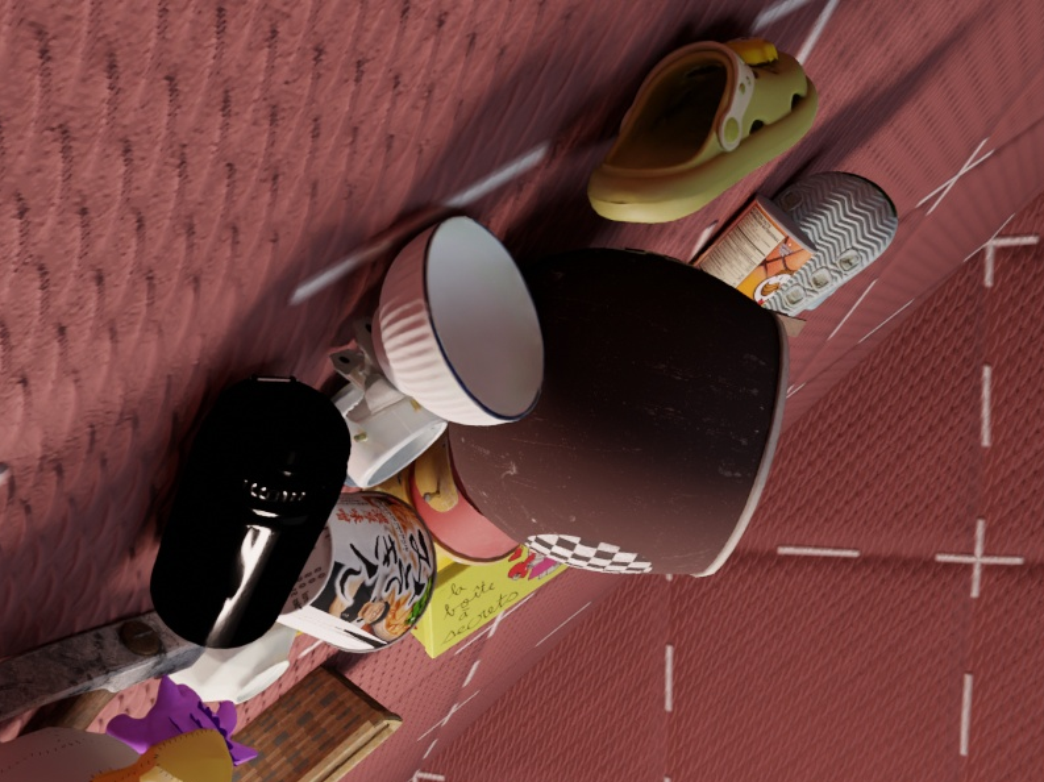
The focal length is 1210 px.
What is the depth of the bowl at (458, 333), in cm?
68.6
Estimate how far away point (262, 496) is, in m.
0.662
